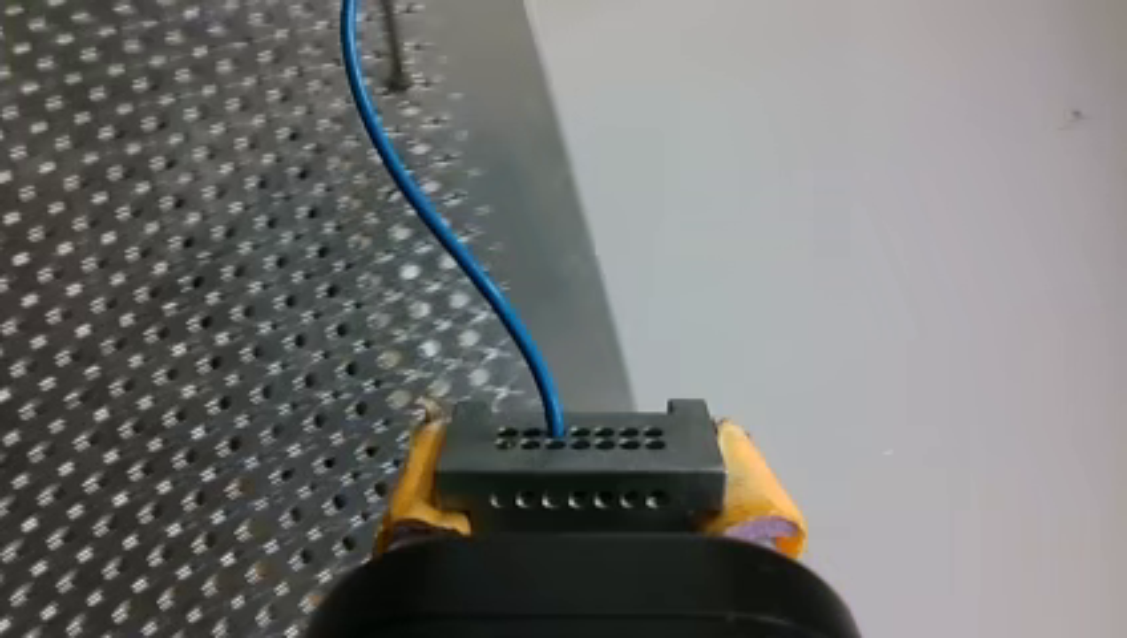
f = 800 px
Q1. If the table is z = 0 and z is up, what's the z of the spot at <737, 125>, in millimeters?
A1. 0 millimeters.

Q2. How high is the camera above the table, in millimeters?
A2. 399 millimeters.

